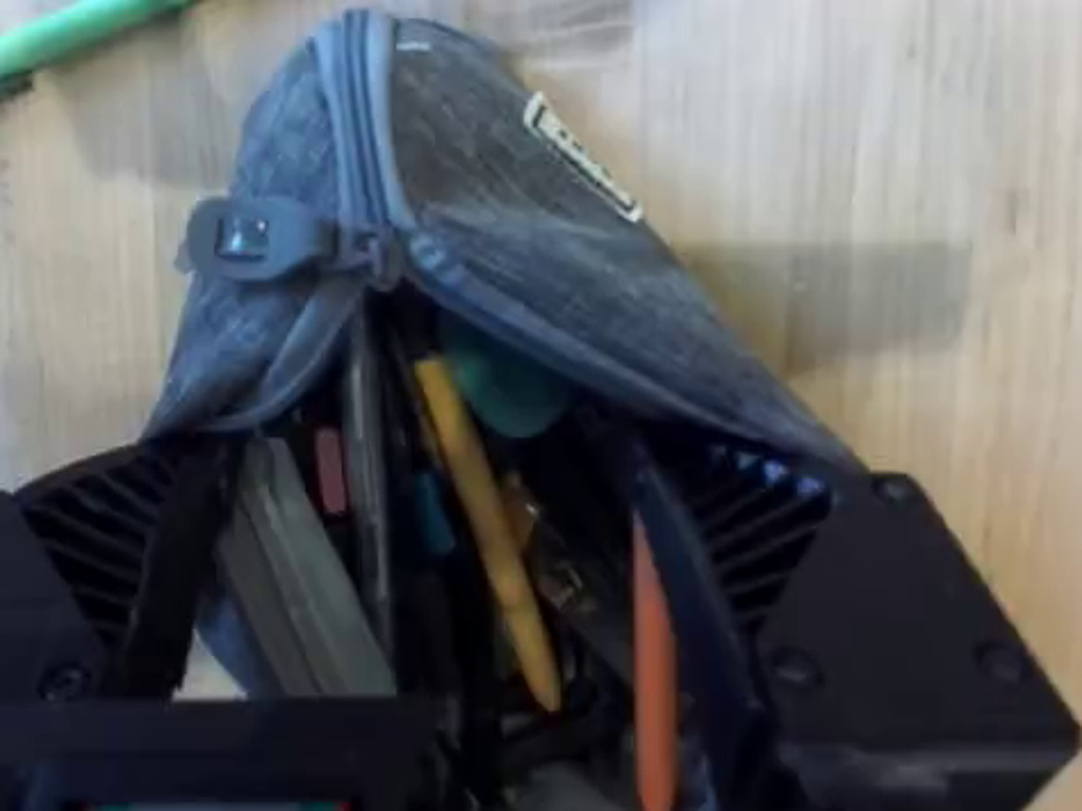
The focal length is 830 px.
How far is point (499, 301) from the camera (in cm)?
17.9
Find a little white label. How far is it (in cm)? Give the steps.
Pixel: (543, 124)
Edge pixels: (528, 102), (633, 222)
Apparent size = √((633 − 528)² + (222 − 102)²) = 159 px
True size ≈ 3.8 cm
Depth = focal length × true size / apparent size = 830 × 3.8 / 159 = 19.8 cm
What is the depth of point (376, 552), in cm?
20.0
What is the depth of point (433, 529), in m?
0.205
